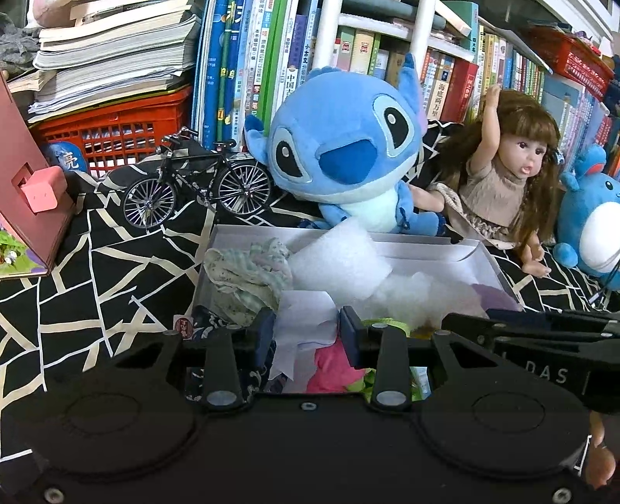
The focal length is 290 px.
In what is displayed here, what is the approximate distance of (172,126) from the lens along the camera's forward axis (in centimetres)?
27.2

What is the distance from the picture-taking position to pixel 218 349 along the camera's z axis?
0.08 metres

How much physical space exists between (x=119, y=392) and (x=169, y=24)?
0.30 m

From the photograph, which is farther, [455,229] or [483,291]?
[455,229]

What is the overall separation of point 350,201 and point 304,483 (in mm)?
253

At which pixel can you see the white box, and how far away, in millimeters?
(486, 258), 293 millimeters

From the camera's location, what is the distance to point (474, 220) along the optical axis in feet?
1.17

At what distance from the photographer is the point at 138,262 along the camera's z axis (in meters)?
0.25

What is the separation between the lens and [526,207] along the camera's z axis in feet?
1.04

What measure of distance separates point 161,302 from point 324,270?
0.14m

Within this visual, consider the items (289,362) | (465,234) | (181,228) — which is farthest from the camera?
(465,234)

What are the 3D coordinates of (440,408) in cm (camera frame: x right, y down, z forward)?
(2.8, 3.5, 5.0)

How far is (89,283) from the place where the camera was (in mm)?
221

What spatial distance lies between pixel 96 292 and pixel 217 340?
21.5 centimetres

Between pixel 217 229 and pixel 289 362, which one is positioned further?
pixel 217 229

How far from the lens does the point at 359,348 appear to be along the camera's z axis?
0.10 metres

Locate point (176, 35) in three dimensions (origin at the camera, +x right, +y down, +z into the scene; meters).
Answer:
(-0.128, -0.203, 0.204)

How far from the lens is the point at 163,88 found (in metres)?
0.22
